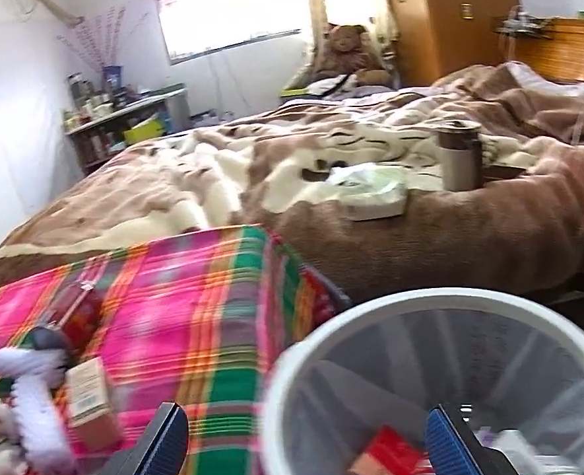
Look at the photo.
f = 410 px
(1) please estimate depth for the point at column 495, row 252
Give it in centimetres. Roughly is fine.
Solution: 58 cm
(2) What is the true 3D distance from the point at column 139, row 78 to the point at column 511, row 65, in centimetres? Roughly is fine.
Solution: 229 cm
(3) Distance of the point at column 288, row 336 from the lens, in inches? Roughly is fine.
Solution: 16 in
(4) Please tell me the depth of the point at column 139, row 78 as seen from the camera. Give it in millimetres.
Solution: 2562 mm
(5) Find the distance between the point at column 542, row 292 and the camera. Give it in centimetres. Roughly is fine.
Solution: 61 cm
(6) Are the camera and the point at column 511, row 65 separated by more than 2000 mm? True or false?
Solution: false
